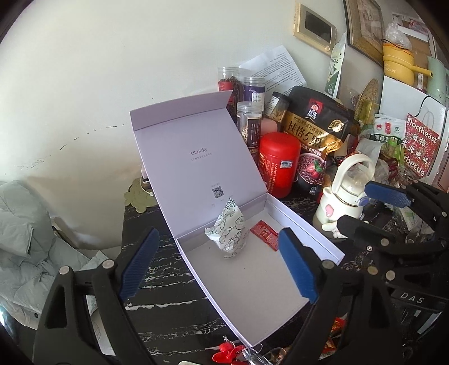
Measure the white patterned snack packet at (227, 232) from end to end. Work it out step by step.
True size ≈ 7.0 cm
Edges: (217, 246), (242, 214)
Size in the image = √((242 - 217)² + (246 - 214)²) = 41 px
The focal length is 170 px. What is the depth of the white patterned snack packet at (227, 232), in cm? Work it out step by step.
Distance = focal length × true size / size in the image = 170 × 7.0 / 41 = 29.0 cm
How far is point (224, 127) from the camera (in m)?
0.38
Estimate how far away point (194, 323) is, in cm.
20.7
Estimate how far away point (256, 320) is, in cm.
20.6
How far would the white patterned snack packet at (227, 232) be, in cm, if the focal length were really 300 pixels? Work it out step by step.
Distance = focal length × true size / size in the image = 300 × 7.0 / 41 = 51.2 cm
